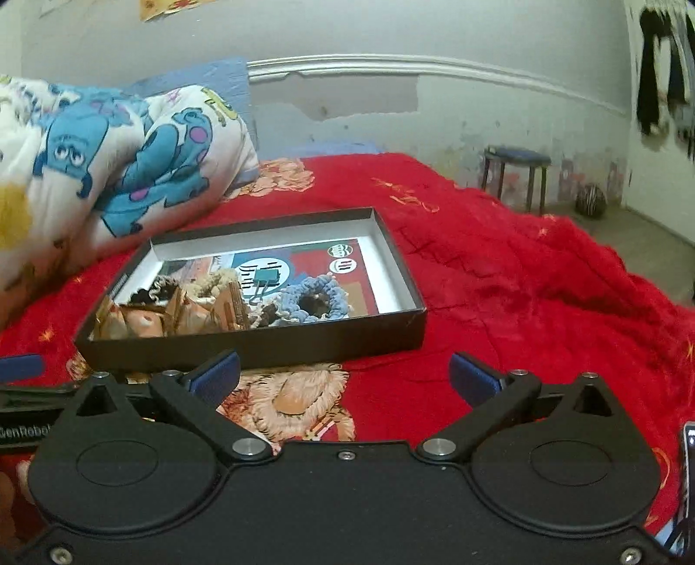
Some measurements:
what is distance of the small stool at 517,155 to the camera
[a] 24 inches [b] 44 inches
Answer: b
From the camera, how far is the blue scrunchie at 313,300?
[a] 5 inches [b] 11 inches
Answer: b
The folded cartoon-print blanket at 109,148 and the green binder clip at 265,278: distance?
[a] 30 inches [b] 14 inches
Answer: b
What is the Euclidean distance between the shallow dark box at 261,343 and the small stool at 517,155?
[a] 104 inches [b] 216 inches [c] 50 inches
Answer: c
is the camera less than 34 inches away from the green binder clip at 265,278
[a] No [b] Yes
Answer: b
